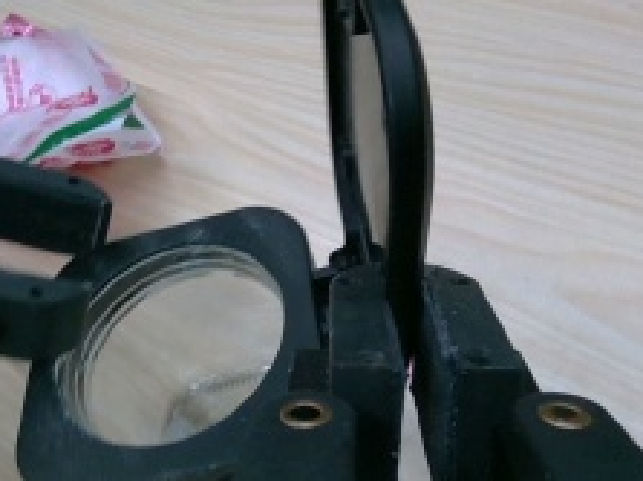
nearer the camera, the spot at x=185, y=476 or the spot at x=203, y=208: The spot at x=185, y=476
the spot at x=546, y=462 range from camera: 6.0 cm
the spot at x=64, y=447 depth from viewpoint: 13.6 cm
